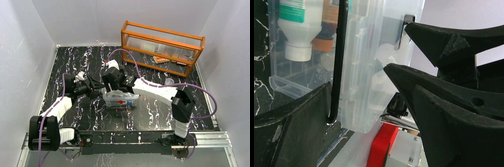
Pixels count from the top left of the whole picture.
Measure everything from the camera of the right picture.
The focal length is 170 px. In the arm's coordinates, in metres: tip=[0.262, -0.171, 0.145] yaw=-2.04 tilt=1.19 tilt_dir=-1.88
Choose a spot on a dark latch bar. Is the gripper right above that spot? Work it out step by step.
Dark latch bar: at (339, 50)
Going straight down, the gripper lands at: (264, 52)
Offset right in the picture ≈ -0.012 m (measured in the arm's xy plane; from this camera angle, the point appears right of the landing spot)
Offset up in the picture ≈ 0.042 m
Picture right, in the arm's axes = (cos(yaw), sin(yaw)) = (cos(-2.04), sin(-2.04)) = (-0.452, -0.892)
Picture up, in the arm's axes = (-sin(yaw), cos(yaw)) = (0.892, -0.452)
Move = offset right × picture right + offset up × picture up = -0.012 × (-0.452, -0.892) + 0.042 × (0.892, -0.452) = (0.043, -0.008) m
Goal = tip + move = (0.262, -0.171) + (0.043, -0.008) = (0.305, -0.179) m
Length of the move = √(0.043² + (-0.008)²) = 0.044 m
Lined up (within 0.02 m)? 0.044 ≥ 0.02, so no
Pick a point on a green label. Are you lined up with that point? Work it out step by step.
Green label: at (297, 7)
Going straight down, the gripper lands at: (264, 52)
Offset right in the picture ≈ 0.032 m
Offset up in the picture ≈ 0.044 m
Picture right, in the arm's axes = (cos(yaw), sin(yaw)) = (cos(-2.04), sin(-2.04)) = (-0.452, -0.892)
Picture up, in the arm's axes = (-sin(yaw), cos(yaw)) = (0.892, -0.452)
Move = offset right × picture right + offset up × picture up = 0.032 × (-0.452, -0.892) + 0.044 × (0.892, -0.452) = (0.025, -0.048) m
Goal = tip + move = (0.262, -0.171) + (0.025, -0.048) = (0.287, -0.219) m
Length of the move = √(0.025² + (-0.048)²) = 0.054 m
Lined up (within 0.02 m)? 0.054 ≥ 0.02, so no
